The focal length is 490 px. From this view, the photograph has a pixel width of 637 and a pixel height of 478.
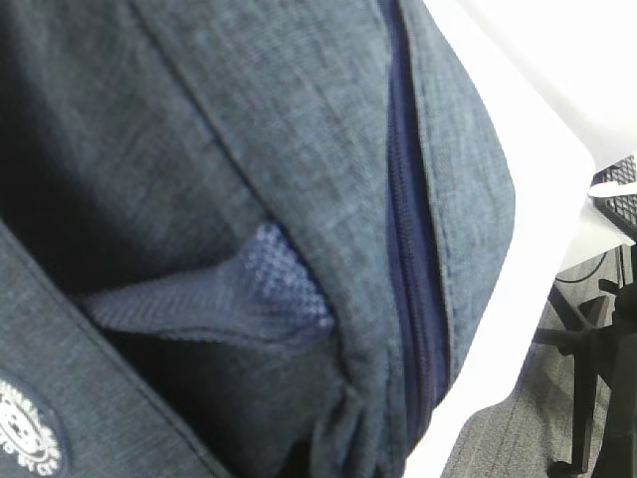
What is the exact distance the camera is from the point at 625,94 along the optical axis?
56.9 cm

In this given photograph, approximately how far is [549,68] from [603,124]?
0.315 ft

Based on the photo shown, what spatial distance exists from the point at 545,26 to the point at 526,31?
2.2cm

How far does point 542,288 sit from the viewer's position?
46.4cm

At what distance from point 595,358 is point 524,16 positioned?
0.944m

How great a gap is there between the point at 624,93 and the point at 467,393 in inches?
16.38

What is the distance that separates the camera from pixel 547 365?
1333 millimetres

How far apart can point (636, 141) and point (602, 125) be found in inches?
1.66

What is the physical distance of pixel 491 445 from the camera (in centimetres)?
115.1

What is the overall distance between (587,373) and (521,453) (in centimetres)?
25.9

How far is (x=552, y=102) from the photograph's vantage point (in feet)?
2.020

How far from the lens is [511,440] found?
3.884ft

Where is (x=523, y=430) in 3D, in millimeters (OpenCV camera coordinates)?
(502, 510, 1213)

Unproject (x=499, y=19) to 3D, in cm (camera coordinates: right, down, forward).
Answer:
(21.8, -24.5, 59.5)

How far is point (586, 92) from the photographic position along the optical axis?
0.589 meters

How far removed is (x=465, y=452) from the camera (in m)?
1.106

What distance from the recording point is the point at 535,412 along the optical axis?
1.251 m

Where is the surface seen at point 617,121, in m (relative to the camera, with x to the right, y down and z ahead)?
(0.358, -0.121, 0.591)
